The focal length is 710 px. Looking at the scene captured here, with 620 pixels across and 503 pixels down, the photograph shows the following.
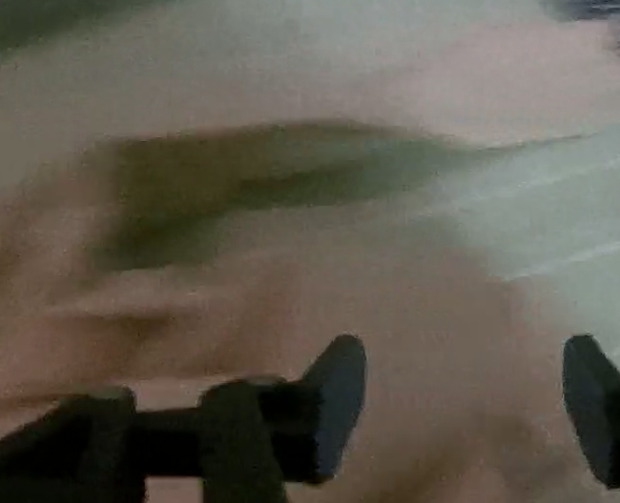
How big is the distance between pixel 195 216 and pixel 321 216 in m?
0.055

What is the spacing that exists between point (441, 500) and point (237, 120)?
0.204 m

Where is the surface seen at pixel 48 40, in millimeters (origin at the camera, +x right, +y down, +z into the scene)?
(-168, -124, 408)

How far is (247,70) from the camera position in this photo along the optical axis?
0.363m

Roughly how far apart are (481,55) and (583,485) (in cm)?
23.0

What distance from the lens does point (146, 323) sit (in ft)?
0.878

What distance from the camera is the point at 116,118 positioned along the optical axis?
351mm

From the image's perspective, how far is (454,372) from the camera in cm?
24.1

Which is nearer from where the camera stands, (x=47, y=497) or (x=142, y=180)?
(x=47, y=497)

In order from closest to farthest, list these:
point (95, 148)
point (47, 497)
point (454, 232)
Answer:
point (47, 497), point (454, 232), point (95, 148)

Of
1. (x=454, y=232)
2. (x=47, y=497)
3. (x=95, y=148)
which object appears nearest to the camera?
(x=47, y=497)

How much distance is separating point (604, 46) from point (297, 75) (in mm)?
167

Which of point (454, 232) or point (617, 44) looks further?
point (617, 44)

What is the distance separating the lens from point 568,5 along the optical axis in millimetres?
376

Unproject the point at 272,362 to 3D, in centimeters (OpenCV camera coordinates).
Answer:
(-1.4, 4.0, 25.3)

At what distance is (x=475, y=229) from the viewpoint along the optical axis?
27.9 centimetres

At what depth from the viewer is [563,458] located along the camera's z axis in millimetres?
215

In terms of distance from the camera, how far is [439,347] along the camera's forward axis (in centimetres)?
24.8

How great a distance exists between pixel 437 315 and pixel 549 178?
8.7 centimetres

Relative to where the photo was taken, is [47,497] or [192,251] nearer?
[47,497]

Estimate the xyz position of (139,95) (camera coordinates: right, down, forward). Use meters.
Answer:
(-0.092, -0.079, 0.361)

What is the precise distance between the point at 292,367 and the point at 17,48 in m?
0.290

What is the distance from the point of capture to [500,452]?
22.0 cm
